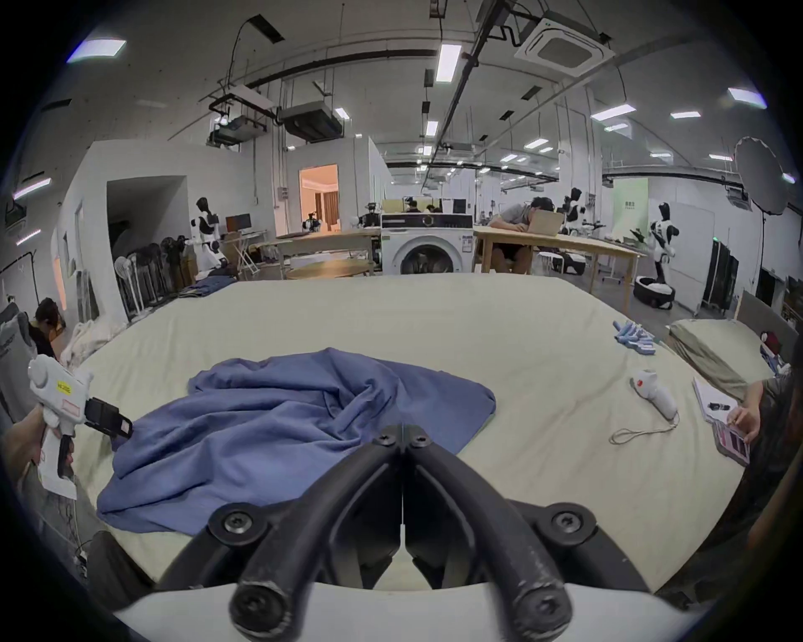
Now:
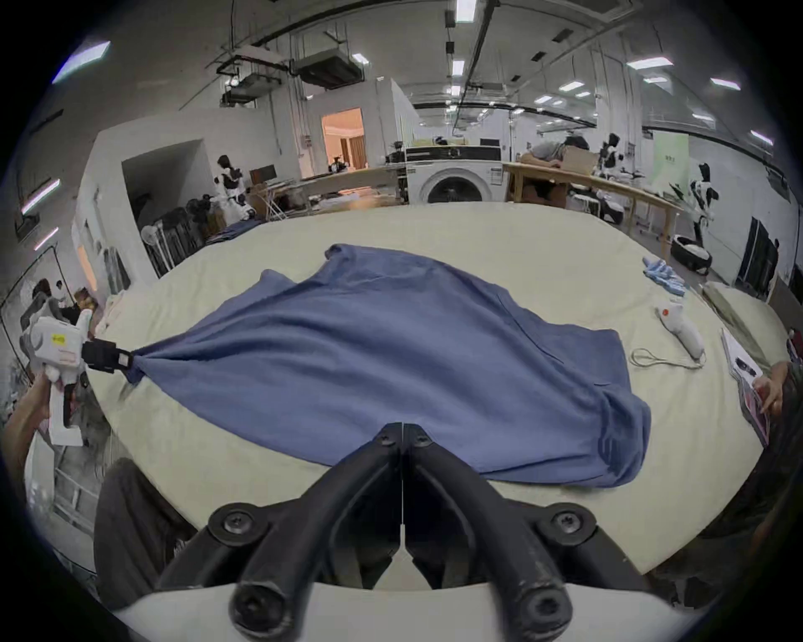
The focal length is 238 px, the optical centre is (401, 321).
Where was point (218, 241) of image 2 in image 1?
[192, 296]
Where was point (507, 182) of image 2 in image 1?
[475, 246]
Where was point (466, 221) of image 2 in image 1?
[443, 298]
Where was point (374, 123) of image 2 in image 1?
[349, 180]
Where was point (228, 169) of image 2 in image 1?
[206, 213]
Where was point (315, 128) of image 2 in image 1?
[293, 181]
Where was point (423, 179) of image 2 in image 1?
[397, 246]
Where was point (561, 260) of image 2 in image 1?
[539, 340]
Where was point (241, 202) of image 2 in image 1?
[215, 249]
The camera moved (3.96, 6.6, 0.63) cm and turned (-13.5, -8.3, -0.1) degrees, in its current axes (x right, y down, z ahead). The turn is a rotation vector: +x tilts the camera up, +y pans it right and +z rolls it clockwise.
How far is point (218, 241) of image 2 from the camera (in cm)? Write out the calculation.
In image 1: (192, 296)
Lens distortion: too large to triangulate
Depth ≈ 93.9 cm
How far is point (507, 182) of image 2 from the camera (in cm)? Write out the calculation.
In image 1: (475, 246)
Lens distortion: too large to triangulate
Depth ≈ 125.2 cm
